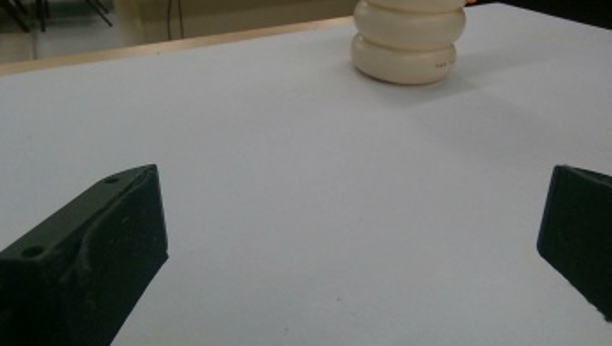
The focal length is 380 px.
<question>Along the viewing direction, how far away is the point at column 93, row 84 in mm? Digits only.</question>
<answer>332</answer>
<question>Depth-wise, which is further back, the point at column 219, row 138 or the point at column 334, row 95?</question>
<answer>point at column 334, row 95</answer>
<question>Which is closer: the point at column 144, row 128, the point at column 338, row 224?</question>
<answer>point at column 338, row 224</answer>
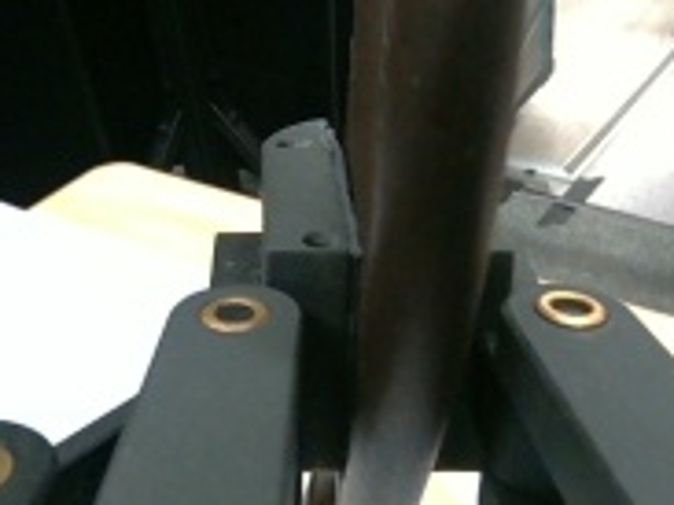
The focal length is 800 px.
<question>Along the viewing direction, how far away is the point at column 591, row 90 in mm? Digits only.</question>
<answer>2122</answer>
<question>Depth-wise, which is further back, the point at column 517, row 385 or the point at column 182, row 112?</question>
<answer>point at column 182, row 112</answer>
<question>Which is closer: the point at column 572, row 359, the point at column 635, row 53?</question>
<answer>point at column 572, row 359</answer>
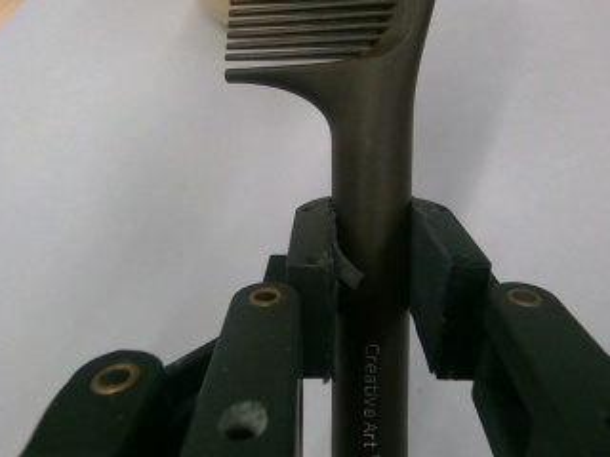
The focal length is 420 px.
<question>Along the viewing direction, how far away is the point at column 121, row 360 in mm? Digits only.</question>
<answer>64</answer>
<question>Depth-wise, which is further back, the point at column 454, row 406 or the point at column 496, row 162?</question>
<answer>point at column 496, row 162</answer>
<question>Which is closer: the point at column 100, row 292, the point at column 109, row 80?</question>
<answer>point at column 100, row 292</answer>
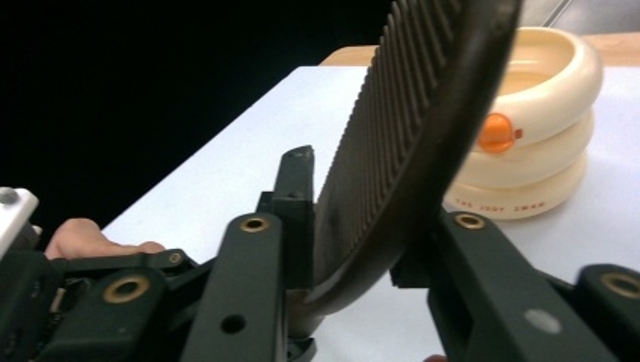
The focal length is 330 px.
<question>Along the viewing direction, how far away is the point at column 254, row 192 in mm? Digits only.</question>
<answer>367</answer>
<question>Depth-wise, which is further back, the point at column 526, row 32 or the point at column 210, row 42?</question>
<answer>point at column 210, row 42</answer>
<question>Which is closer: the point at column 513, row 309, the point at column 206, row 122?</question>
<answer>point at column 513, row 309</answer>
